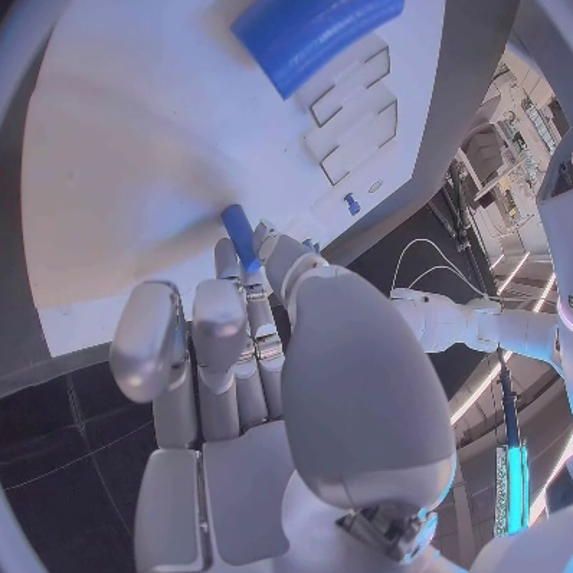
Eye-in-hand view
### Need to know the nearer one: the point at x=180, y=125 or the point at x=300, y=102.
The point at x=180, y=125

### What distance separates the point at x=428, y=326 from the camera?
Roughly 324 millimeters

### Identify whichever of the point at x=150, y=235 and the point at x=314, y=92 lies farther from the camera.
The point at x=150, y=235

